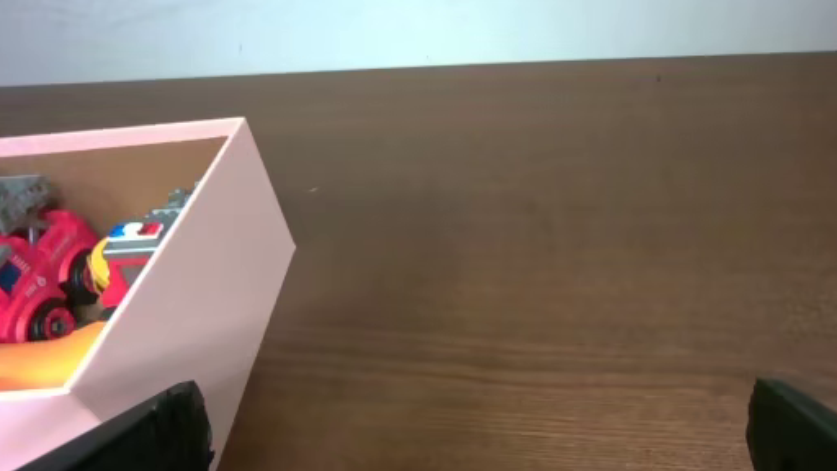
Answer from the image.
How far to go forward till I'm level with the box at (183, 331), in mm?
Approximately 119mm.
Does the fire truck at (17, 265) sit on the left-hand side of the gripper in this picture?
Yes.
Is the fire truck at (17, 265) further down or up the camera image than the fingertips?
Up.
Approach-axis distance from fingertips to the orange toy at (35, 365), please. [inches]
Approximately 4.6in.
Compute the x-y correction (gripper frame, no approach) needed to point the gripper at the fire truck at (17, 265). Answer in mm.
Left: 239mm and down: 68mm.
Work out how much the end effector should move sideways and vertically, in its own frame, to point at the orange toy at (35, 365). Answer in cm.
Left: 19.7cm and down: 9.1cm.
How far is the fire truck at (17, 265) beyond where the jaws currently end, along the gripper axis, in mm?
Approximately 169mm.
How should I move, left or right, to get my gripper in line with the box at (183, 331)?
Left.
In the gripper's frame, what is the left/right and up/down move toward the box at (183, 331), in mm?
Left: 125mm and down: 72mm.
